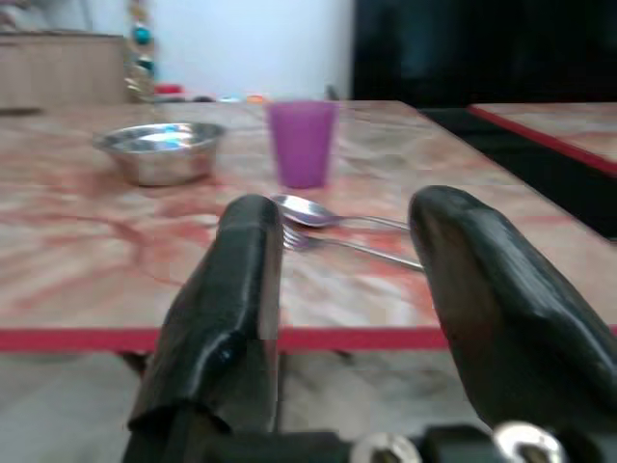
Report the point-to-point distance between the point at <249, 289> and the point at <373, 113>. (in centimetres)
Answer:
78.0 cm.
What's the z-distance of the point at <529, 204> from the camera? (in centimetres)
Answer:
36.0 cm.
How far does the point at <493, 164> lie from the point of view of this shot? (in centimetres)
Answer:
47.4 cm.
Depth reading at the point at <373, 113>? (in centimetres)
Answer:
79.2 cm.
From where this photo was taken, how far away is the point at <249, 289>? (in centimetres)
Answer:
6.3 cm.
